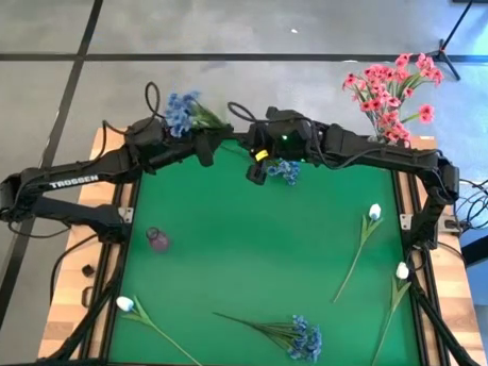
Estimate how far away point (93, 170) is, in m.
0.713
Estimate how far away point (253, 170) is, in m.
0.755
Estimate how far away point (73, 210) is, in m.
0.836
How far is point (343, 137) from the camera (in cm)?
67.6
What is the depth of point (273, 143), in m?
0.738
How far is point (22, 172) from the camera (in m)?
0.680
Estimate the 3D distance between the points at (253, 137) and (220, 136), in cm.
10.0
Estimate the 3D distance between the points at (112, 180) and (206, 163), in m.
0.212
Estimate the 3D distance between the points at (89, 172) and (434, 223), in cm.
82.2
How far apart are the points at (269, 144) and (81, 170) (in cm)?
39.9
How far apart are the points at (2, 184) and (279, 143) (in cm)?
58.9
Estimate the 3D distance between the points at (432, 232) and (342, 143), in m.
0.417
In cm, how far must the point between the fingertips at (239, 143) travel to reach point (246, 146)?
3.6
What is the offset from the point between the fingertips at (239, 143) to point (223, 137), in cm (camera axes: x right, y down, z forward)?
-3.3, -0.3, -6.3
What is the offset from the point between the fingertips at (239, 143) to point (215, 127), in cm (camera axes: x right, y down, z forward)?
-5.5, -3.1, -4.6
